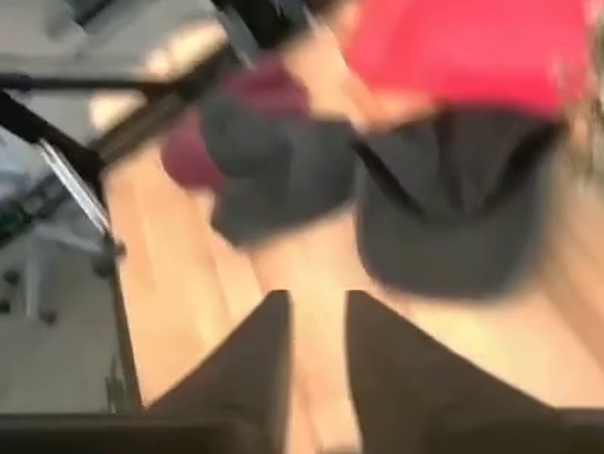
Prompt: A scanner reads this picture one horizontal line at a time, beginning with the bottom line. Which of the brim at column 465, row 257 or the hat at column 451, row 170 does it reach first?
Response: The brim

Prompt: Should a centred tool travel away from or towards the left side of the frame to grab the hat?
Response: Away from

